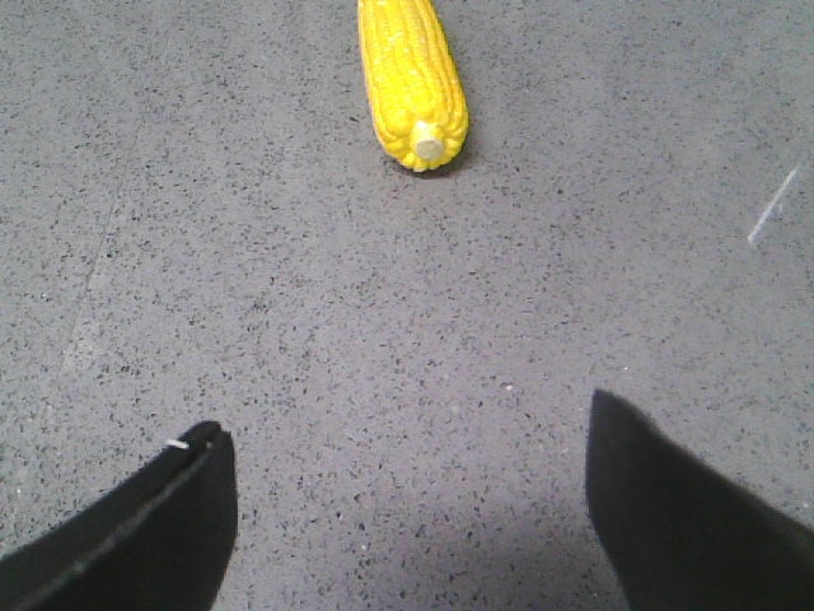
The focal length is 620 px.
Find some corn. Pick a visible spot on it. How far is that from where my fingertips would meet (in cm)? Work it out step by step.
Where the fingertips would meet: pixel (419, 462), depth ≈ 11.7 cm
Corn: pixel (416, 98), depth ≈ 31.5 cm
Forward = object depth − fingertip depth = 31.5 − 11.7 = 19.8 cm
Right of the fingertips ≈ 0.4 cm
Down from the fingertips ≈ -12.8 cm
Total distance = √(forward² + right² + down²) = √(19.8² + 0.4² + (-12.8)²) = 23.6 cm
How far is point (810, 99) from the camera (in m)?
0.382
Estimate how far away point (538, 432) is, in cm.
26.6
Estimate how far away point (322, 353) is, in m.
0.286
